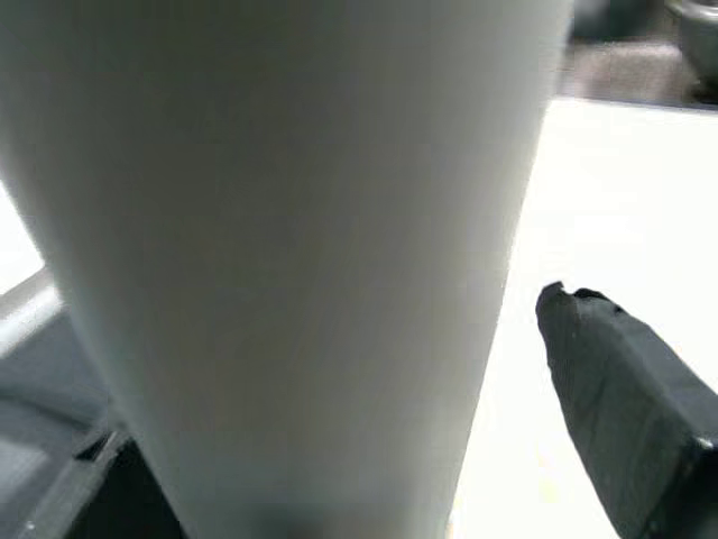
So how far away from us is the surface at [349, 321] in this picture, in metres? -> 0.039
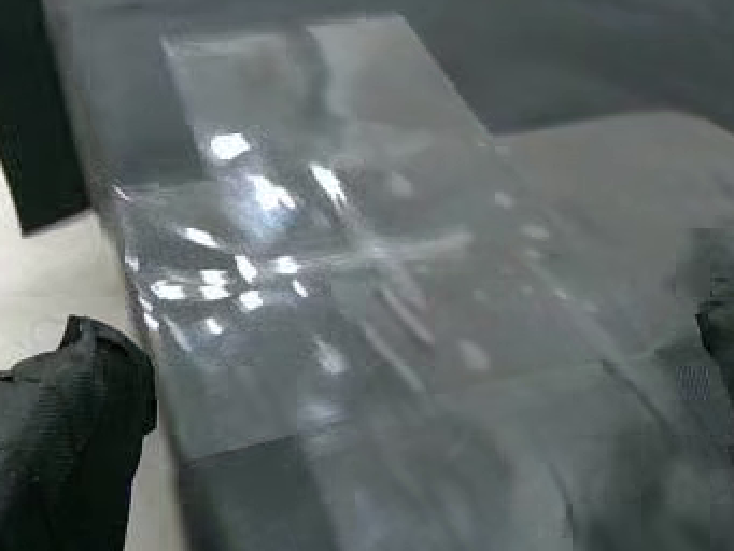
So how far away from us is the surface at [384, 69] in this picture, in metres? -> 0.205
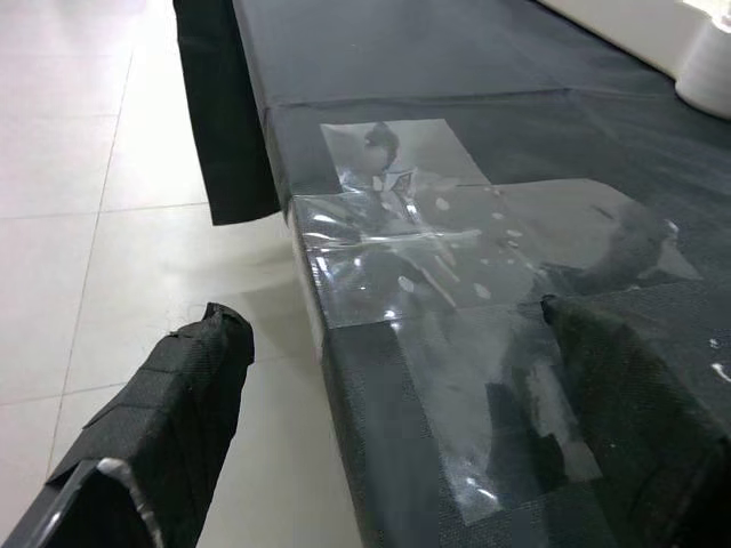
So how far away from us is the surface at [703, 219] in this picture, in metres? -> 0.179
